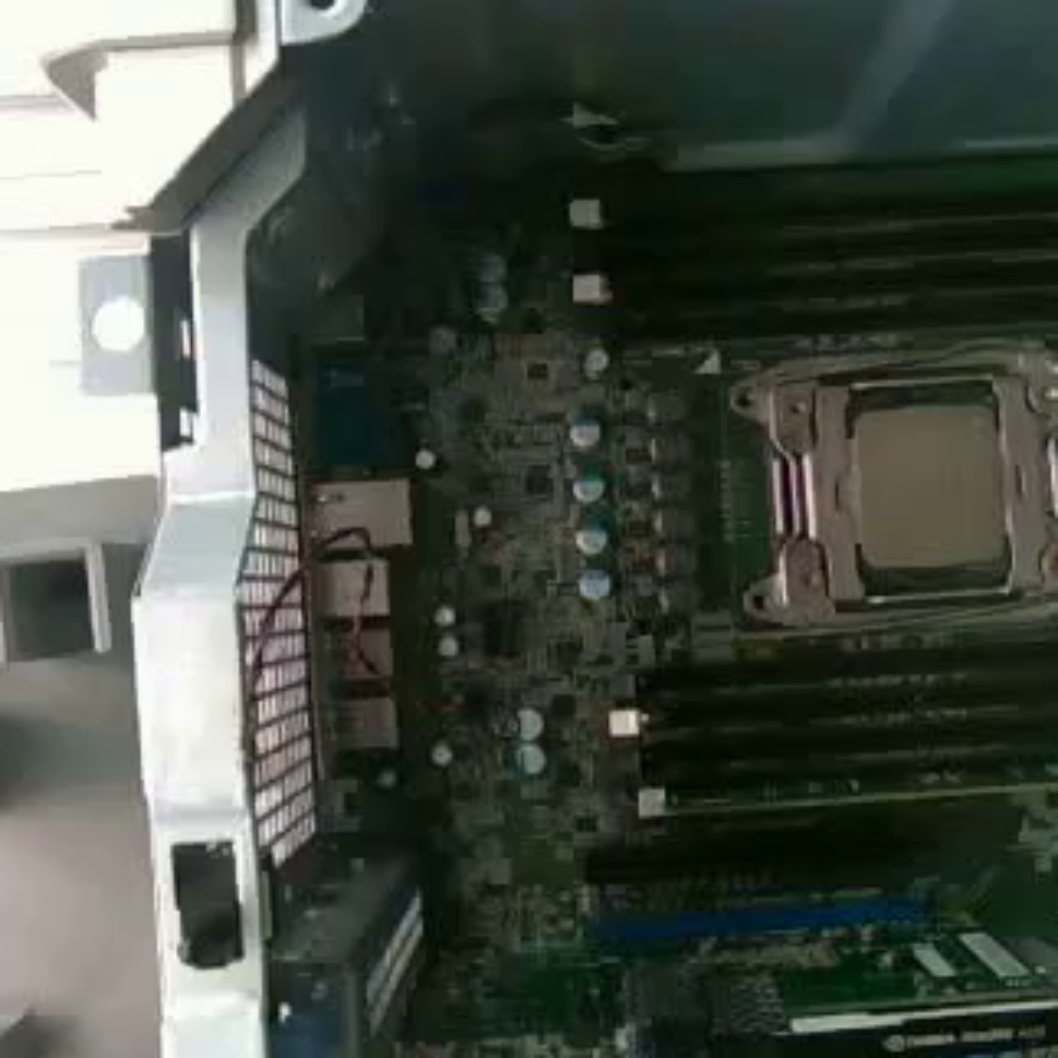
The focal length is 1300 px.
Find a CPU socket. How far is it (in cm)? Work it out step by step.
Pixel: (922, 466)
Endpoints: (913, 357), (930, 615)
Span in pixels = √((930 − 913)² + (615 − 357)²) = 259 px
True span ≈ 7.1 cm
Distance from the camera = focal length × true span / span in pixels = 1300 × 7.1 / 259 = 35.6 cm
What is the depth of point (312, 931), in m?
0.261
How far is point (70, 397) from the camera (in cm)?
37.3
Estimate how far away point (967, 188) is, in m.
0.361
